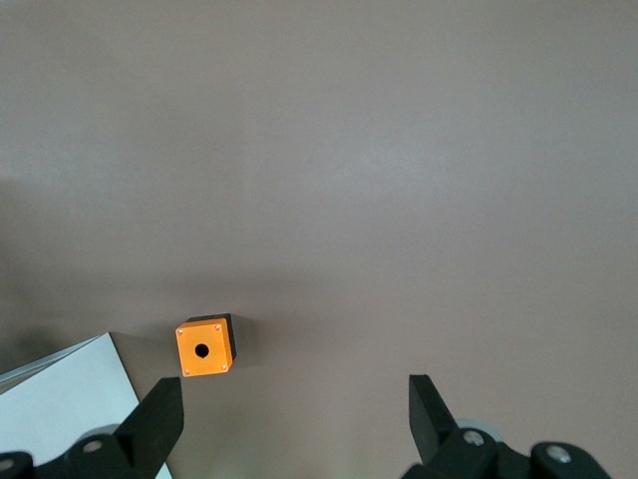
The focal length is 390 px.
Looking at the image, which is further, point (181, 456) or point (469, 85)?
point (181, 456)

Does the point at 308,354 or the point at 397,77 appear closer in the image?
the point at 397,77

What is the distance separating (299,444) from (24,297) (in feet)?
1.736

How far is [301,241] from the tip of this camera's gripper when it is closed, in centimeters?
47.5

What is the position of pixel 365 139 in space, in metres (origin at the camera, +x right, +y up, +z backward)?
(0.071, 0.164, -0.620)

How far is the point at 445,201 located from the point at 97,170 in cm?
57.0

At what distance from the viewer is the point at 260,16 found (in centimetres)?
60.2

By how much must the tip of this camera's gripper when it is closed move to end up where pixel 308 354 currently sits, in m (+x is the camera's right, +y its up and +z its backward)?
(-0.011, -0.132, -0.488)

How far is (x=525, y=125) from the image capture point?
0.616m

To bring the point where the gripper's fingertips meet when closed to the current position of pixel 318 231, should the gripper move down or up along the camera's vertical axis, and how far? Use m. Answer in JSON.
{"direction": "up", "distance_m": 0.076}

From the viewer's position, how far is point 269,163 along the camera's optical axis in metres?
0.624

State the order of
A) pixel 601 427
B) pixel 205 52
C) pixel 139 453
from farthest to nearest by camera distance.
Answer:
pixel 601 427 > pixel 205 52 > pixel 139 453

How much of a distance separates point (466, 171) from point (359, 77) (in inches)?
8.98

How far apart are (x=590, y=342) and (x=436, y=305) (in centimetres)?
27.3

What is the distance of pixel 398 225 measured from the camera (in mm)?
632

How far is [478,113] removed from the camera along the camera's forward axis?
61.5 centimetres

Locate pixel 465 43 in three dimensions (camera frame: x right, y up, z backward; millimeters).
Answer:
(227, 312, -605)

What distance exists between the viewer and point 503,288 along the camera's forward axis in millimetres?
641

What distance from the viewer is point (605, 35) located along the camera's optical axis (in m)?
0.602

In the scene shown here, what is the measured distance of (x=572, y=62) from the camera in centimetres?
60.7

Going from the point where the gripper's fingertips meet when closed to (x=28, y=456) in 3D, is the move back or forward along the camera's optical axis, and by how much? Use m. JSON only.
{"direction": "back", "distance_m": 0.056}

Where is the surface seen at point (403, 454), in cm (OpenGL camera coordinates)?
(14.3, -37.2, -66.7)

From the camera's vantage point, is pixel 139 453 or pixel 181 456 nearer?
pixel 139 453

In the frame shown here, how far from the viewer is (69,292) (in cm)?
64.2

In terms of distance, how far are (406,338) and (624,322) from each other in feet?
1.213

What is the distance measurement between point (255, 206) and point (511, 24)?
1.632 ft

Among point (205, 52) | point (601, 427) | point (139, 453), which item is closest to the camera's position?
point (139, 453)
